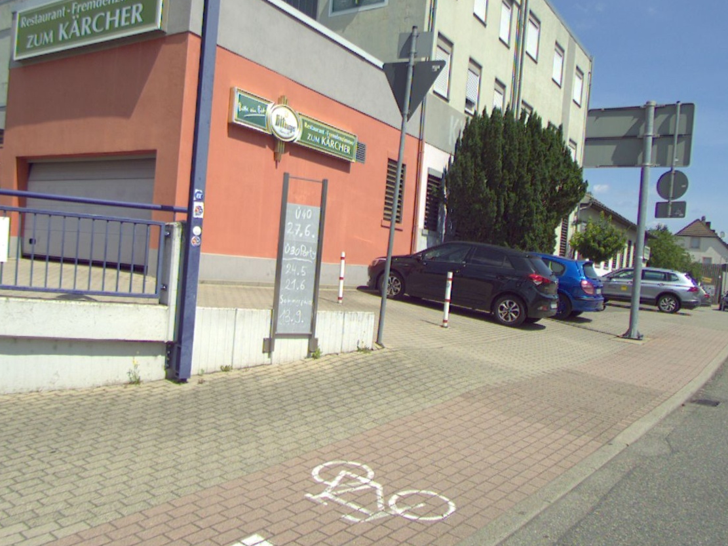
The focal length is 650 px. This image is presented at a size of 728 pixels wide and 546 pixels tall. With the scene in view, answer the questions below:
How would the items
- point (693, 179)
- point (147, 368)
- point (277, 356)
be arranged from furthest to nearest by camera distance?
point (693, 179) → point (277, 356) → point (147, 368)

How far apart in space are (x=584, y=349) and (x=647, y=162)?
197 inches

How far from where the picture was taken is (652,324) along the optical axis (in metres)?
16.8

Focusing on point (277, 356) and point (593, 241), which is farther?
point (593, 241)

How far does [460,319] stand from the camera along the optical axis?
12454 millimetres

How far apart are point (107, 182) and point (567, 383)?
28.2 feet

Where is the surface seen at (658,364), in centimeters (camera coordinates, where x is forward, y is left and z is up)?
(1090, -449, -136)

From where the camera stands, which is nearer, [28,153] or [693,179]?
[28,153]

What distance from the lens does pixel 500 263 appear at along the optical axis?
13373 mm

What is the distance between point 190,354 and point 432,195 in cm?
1365

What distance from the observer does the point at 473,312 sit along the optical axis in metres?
13.9

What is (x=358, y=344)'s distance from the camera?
797 cm

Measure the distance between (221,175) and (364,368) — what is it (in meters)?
5.48

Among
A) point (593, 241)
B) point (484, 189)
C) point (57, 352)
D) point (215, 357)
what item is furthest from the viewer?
point (593, 241)

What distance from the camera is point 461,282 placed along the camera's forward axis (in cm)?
1364

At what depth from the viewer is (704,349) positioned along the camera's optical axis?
43.6 feet

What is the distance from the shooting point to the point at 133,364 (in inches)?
243

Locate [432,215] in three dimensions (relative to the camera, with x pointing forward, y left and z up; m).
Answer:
(19.17, -1.90, 1.58)

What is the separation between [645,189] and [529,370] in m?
7.37

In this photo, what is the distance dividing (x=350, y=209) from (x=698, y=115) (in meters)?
7.24

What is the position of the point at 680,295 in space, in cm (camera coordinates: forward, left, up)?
(2715, -1197, -82)

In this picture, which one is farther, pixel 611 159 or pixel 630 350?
pixel 611 159

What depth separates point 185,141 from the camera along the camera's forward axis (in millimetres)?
10500
